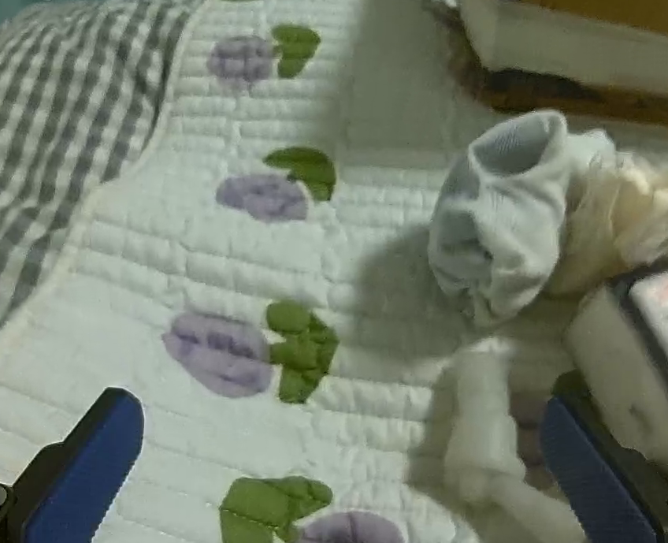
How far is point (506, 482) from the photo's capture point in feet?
0.497

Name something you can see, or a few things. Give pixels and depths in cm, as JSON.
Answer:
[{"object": "white rolled sock", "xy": [489, 470], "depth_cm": 15.4}]

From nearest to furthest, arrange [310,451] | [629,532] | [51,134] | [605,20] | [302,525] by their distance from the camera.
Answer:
[629,532] < [302,525] < [310,451] < [605,20] < [51,134]

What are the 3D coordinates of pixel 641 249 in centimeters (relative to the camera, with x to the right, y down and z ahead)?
(11.8, -0.8, 16.0)

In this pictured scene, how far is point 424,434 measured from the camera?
0.587 ft

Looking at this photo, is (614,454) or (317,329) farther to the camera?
(317,329)

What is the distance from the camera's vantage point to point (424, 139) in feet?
0.868

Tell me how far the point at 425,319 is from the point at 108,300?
0.442 ft

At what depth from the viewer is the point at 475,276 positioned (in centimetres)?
17.4

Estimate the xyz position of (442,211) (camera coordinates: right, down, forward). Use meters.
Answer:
(0.041, -0.022, 0.179)

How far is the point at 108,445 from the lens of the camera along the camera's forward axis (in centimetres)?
9.1

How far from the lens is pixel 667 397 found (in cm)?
12.6

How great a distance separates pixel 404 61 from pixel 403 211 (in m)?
0.106

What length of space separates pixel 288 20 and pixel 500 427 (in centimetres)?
27.6

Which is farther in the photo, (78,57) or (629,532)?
(78,57)

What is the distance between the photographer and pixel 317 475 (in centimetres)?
16.7

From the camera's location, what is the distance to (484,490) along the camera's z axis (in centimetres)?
15.3

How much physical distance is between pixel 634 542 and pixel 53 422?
6.46 inches
